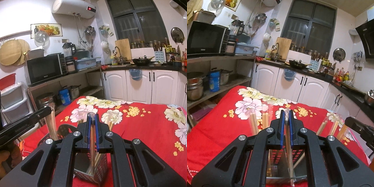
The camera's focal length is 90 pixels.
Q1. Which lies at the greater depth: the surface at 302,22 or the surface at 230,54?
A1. surface at 302,22

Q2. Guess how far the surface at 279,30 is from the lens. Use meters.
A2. 1.58

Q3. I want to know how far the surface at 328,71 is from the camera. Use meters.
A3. 1.53

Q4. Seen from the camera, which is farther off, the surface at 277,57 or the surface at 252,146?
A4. surface at 277,57

